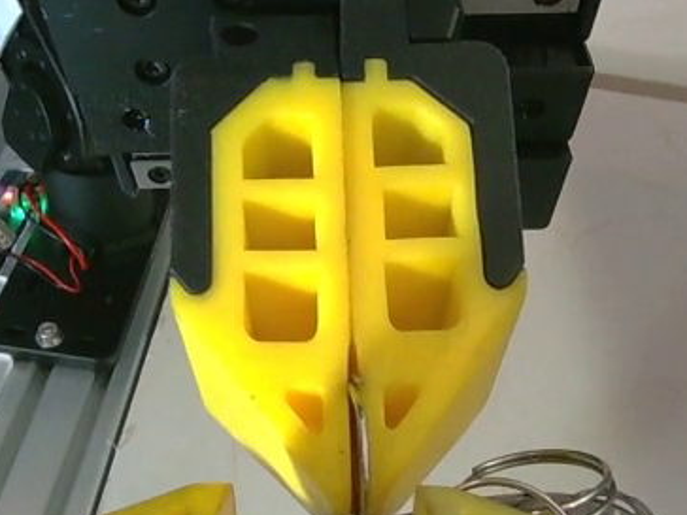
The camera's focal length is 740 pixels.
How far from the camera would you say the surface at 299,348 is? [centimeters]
~10.2 cm.
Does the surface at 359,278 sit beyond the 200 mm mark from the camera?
No.
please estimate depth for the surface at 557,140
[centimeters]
~15.6 cm.
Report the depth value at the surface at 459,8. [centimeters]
~12.5 cm.
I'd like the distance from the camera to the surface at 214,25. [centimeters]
~12.8 cm.
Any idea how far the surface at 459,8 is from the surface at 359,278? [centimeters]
~5.2 cm.
